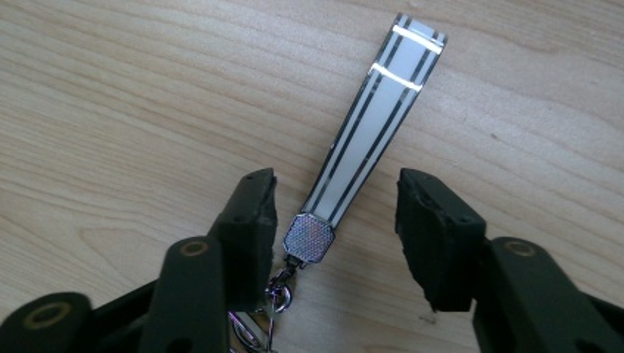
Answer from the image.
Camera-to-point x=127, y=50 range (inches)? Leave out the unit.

4.8

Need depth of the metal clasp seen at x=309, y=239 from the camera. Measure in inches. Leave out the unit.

4.5

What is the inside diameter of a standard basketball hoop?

18 inches (about 46 cm)

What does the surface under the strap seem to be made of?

It seems to be made of wood.

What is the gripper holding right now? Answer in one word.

Nothing

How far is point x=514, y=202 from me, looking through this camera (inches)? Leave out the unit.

4.6

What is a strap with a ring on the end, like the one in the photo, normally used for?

Holding keys

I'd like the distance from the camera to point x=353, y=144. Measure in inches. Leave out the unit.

4.2

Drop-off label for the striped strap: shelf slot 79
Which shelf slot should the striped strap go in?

Slot 79

